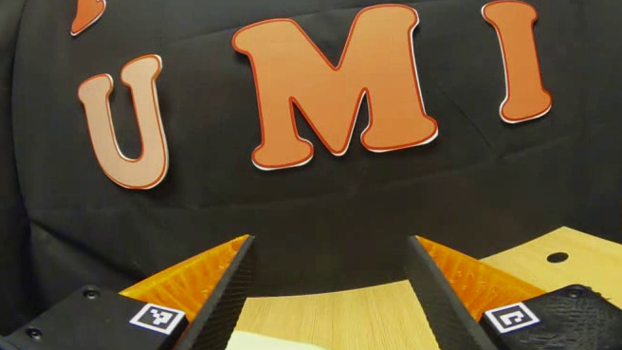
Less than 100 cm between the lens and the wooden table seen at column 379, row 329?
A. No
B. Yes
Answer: B. Yes
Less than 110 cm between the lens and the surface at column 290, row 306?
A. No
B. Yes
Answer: B. Yes
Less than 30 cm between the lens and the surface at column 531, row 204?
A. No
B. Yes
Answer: A. No
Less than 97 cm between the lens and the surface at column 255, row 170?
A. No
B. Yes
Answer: B. Yes
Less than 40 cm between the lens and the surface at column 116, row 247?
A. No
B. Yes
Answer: A. No
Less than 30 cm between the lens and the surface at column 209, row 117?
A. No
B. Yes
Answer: A. No
